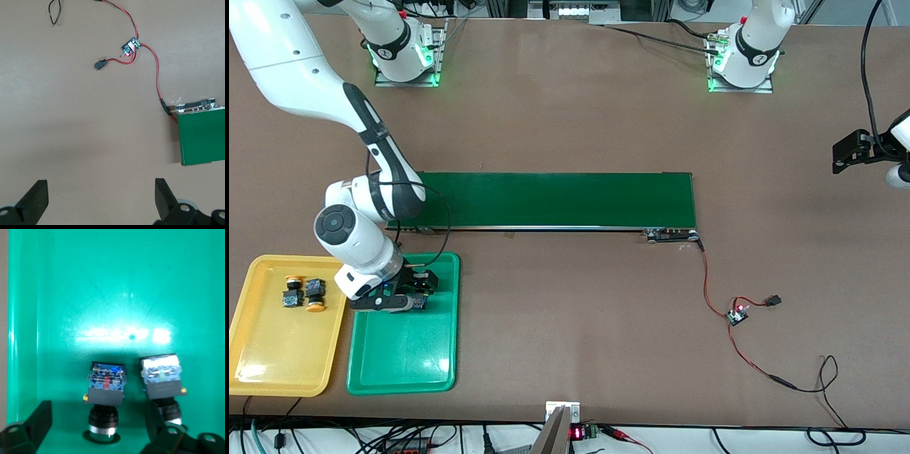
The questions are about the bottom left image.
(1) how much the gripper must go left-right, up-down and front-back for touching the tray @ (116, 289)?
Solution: 16 millimetres right, then 113 millimetres up, then 52 millimetres forward
